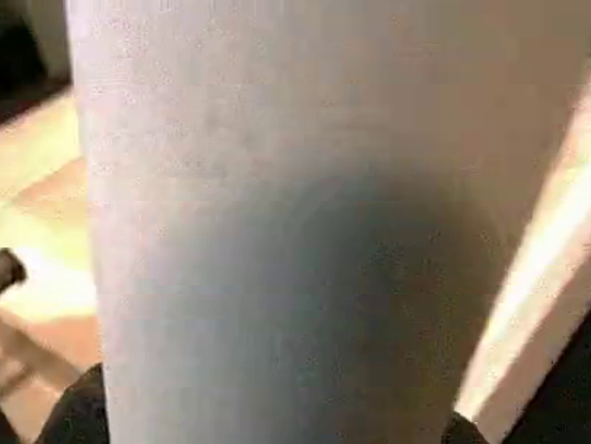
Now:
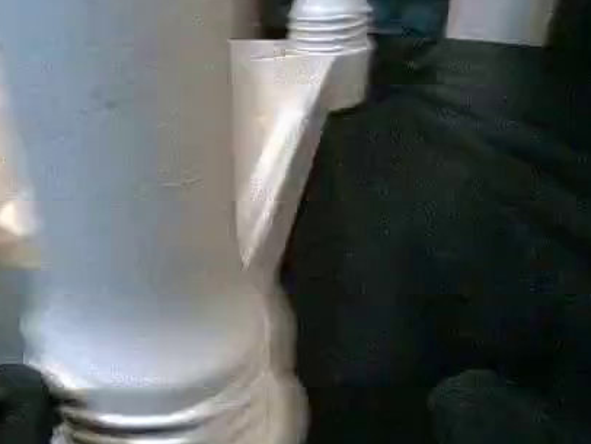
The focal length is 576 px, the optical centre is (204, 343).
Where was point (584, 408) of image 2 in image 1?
out of view
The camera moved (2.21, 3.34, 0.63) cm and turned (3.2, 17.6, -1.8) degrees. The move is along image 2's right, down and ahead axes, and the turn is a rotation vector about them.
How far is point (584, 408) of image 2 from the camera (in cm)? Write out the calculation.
In image 1: out of view, so can't triangulate
Depth by eye ~ 20.0 cm
